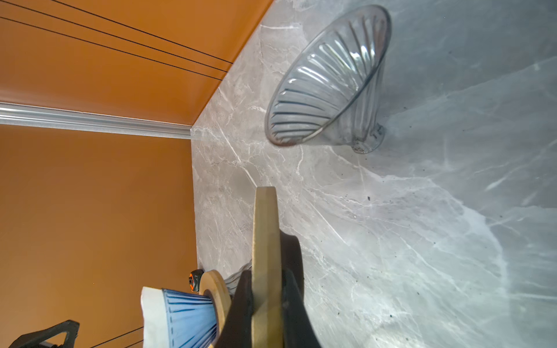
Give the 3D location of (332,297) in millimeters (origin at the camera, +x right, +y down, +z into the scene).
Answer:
(71, 143, 229)

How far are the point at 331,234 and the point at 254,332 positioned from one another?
0.181 meters

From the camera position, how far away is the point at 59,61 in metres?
0.425

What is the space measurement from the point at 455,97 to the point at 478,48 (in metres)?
0.031

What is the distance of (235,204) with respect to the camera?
0.442m

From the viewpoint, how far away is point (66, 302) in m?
0.539

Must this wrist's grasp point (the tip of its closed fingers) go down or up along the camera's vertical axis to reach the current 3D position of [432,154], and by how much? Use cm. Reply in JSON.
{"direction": "up", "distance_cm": 6.1}

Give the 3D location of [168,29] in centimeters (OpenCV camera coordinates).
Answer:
(-20.6, -26.1, 39.1)

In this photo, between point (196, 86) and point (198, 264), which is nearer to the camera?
point (196, 86)

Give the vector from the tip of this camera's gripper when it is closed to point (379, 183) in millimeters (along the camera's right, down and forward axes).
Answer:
(104, -37, 92)

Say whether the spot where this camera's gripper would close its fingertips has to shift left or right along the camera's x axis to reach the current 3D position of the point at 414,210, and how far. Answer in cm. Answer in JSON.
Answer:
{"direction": "right", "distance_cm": 12.0}

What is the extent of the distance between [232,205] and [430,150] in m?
0.380

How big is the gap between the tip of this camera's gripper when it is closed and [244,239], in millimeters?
328

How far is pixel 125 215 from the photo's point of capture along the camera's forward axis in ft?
2.107

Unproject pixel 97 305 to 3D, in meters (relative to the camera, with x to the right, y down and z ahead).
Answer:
(-0.511, 0.376, 0.570)

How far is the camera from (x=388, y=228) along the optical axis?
0.180 metres

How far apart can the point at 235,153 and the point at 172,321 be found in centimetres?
30.1

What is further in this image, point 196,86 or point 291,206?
point 196,86

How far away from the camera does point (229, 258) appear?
18.19 inches

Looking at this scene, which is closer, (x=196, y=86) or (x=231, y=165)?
(x=231, y=165)

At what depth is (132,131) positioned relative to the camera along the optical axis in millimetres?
692

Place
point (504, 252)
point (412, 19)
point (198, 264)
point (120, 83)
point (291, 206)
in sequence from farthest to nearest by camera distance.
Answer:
point (198, 264)
point (120, 83)
point (291, 206)
point (412, 19)
point (504, 252)

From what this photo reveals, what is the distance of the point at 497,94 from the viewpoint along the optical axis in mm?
127

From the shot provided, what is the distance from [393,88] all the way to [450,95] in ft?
0.140

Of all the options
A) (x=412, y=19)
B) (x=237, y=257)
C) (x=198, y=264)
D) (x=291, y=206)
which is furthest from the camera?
(x=198, y=264)

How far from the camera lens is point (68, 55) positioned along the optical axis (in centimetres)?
41.5

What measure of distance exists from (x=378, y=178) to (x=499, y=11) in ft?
0.424
